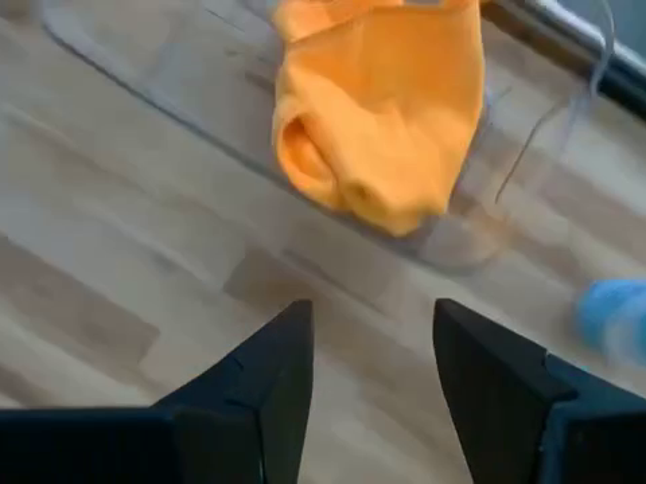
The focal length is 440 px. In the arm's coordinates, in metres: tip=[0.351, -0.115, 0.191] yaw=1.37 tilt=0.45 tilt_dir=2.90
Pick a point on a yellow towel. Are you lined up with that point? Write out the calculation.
Yellow towel: pixel (380, 78)
Spot straight below the gripper: (348, 294)
Error right in the picture ~ 0.015 m
Error up in the picture ~ 0.127 m
Picture right, in the arm's axes = (cos(yaw), sin(yaw)) = (cos(1.37), sin(1.37)) = (0.199, 0.980)
Picture up, in the arm's axes = (-sin(yaw), cos(yaw)) = (-0.980, 0.199)
Move = error right * picture right + error up * picture up = 0.015 * (0.199, 0.980) + 0.127 * (-0.980, 0.199) = (-0.121, 0.040) m
New position = tip + move = (0.351, -0.115) + (-0.121, 0.040) = (0.230, -0.075) m
Length of the move = sqrt((-0.121)**2 + 0.040**2) = 0.127 m
Lined up (within 0.02 m)? 0.127 >= 0.02, so no
